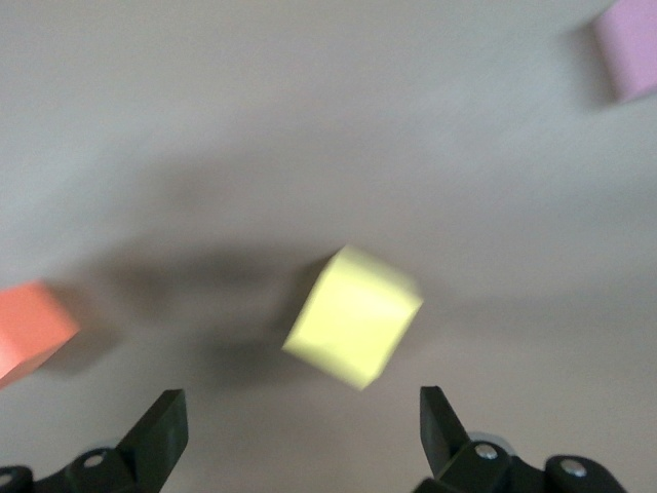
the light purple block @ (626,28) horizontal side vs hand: right
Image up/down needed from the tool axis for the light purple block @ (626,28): up
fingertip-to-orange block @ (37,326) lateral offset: left: 22.7 centimeters
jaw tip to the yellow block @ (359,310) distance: 8.4 centimeters
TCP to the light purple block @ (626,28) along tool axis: 10.1 centimeters
